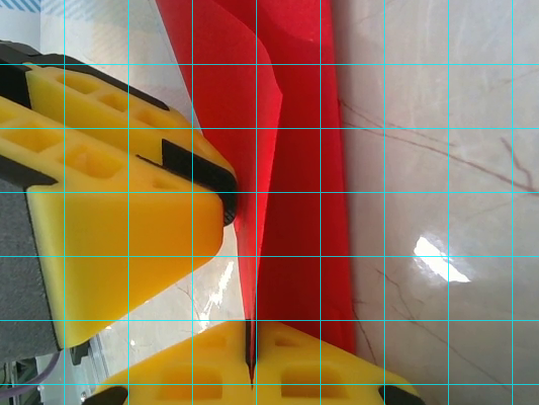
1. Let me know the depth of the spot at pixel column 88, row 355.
12.9 inches
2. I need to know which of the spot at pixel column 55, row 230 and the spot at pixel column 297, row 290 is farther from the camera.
the spot at pixel column 297, row 290
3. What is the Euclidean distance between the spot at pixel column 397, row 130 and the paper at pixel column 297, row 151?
0.9 inches
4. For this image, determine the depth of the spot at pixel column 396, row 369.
2.9 inches
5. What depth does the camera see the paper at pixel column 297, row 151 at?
3.4 inches
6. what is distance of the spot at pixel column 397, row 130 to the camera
2.8 inches
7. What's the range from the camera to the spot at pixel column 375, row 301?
3.0 inches
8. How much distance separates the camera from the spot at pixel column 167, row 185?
3.2 inches
